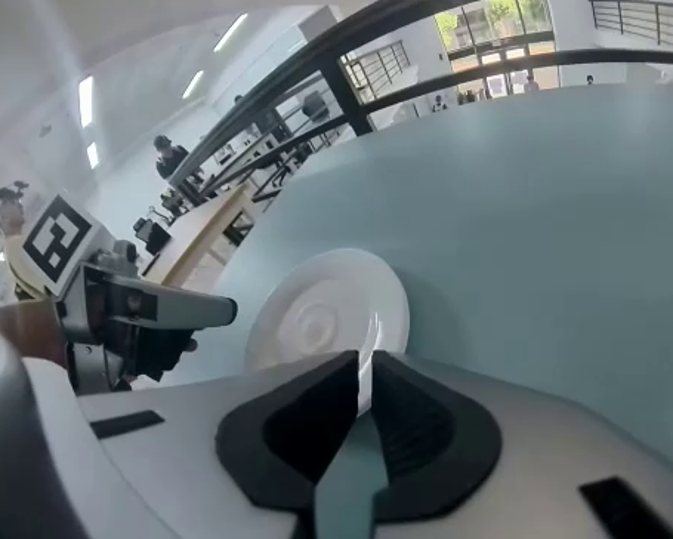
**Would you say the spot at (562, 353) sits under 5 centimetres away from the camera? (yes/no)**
no

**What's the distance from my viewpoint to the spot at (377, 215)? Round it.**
25 centimetres

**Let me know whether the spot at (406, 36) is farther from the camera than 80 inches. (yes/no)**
yes

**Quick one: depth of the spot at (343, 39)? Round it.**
38 centimetres

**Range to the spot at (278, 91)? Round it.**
57 centimetres

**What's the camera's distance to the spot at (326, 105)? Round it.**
264 centimetres

